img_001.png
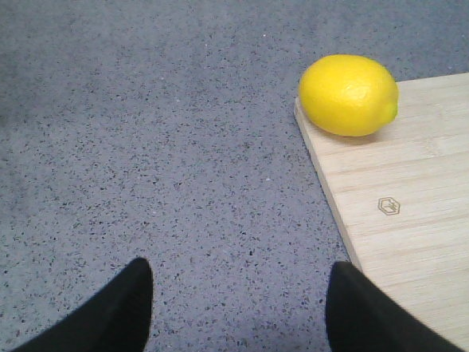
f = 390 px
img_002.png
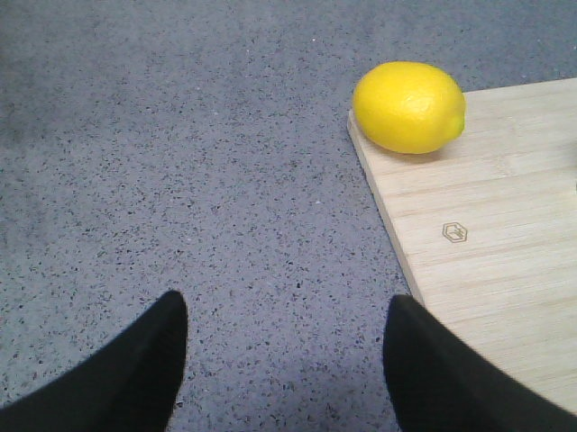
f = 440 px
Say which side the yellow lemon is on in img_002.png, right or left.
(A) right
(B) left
(A) right
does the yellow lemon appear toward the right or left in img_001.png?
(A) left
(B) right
(B) right
